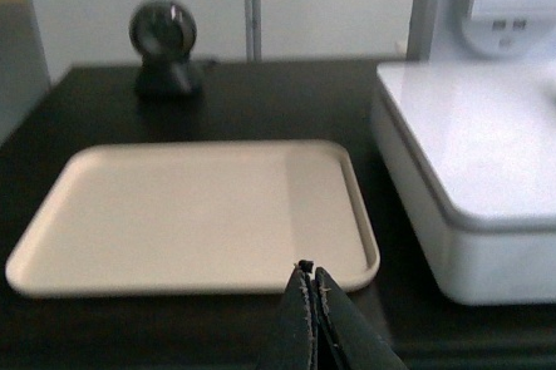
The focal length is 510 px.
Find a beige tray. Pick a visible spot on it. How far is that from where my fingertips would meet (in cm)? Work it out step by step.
Where the fingertips would meet: at (307, 278), depth: about 10.0 cm
Beige tray: at (205, 216), depth: about 47.5 cm
Ahead = object depth - fingertip depth = 47.5 - 10.0 = 37.5 cm
Right of the fingertips: about -6.3 cm
Down from the fingertips: about 2.6 cm
Total distance = sqrt(ahead^2 + right^2 + down^2) = sqrt(37.5^2 + (-6.3)^2 + 2.6^2) = 38.1 cm
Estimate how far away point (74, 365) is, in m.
0.350
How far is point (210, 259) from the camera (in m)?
0.424
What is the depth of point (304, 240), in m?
0.439
